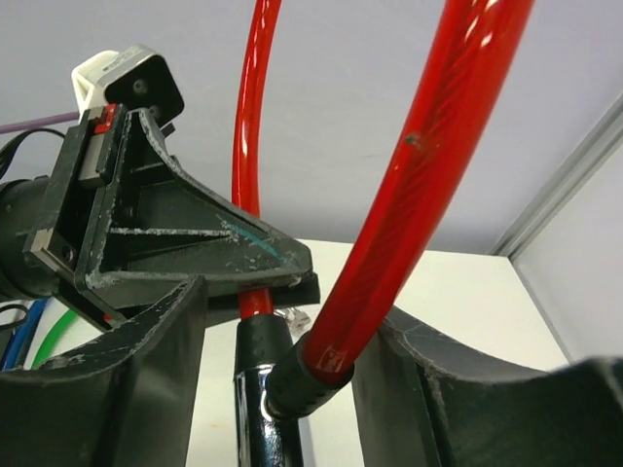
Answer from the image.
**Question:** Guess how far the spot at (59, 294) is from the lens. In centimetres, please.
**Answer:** Approximately 15.3 cm.

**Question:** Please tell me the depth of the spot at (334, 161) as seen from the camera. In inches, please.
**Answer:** Roughly 23.7 in from the viewpoint.

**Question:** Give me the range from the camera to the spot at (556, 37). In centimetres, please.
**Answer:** The camera is 51.1 cm from the spot at (556, 37).

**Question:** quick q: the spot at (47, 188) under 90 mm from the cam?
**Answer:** nope

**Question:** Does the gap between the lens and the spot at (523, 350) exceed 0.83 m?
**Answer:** nope

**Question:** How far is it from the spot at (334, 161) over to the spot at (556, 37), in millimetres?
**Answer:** I get 296 mm.

